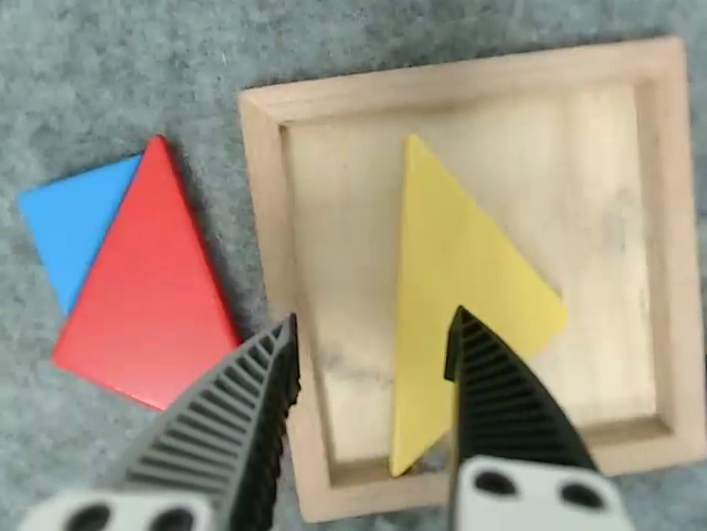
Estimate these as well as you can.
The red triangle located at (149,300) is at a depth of 5.9 inches.
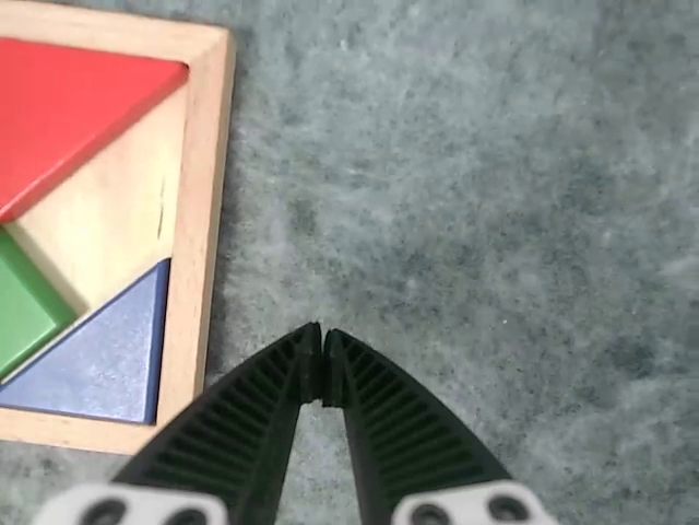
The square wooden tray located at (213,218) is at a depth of 5.6 inches.
